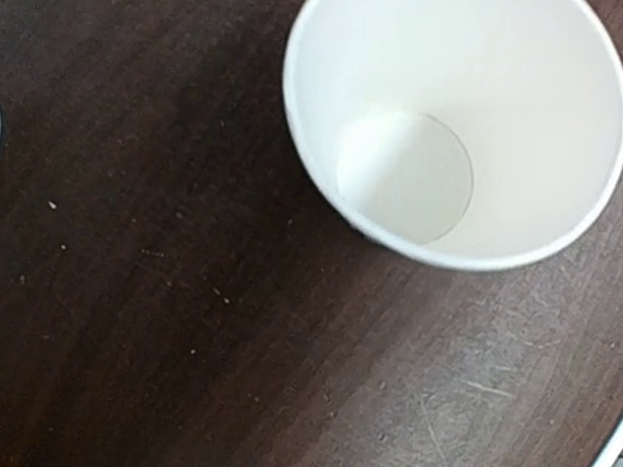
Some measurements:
[request] Depth estimate for the point at column 347, row 262, please. (in mm)
[reply] Relative to the camera, the point at column 347, row 262 sits at a depth of 215mm.
[request] Give the depth of the point at column 434, row 394 relative to the camera. (in mm)
[reply] The distance from the camera to the point at column 434, row 394 comes out to 207mm.
[request] In this photo, does the point at column 260, row 115 lie less than 400mm from the point the shot was taken from?
[reply] Yes
[request] Tell me the depth offset from the point at column 463, row 20 to the point at column 229, row 186. (in mm)
[reply] The depth of the point at column 229, row 186 minus the depth of the point at column 463, row 20 comes out to 78mm.
[request] Give me the range from the camera to the point at column 271, row 460. (in mm)
[reply] Measured from the camera, the point at column 271, row 460 is 206mm away.
[request] Judging from the image, how far is the point at column 260, row 115 from the point at column 463, row 20? (in mm)
[reply] The segment joining the point at column 260, row 115 and the point at column 463, row 20 has a length of 108mm.
